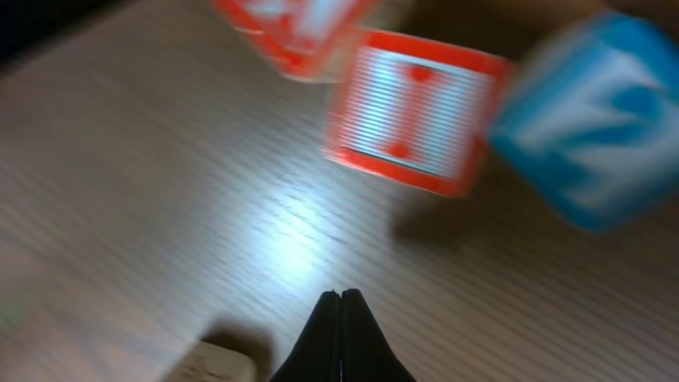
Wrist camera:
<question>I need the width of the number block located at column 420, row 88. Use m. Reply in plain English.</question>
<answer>The number block located at column 420, row 88 measures 0.030 m across.</answer>
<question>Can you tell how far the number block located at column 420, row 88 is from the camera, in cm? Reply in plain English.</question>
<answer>Looking through the camera, the number block located at column 420, row 88 is about 6.9 cm away.</answer>
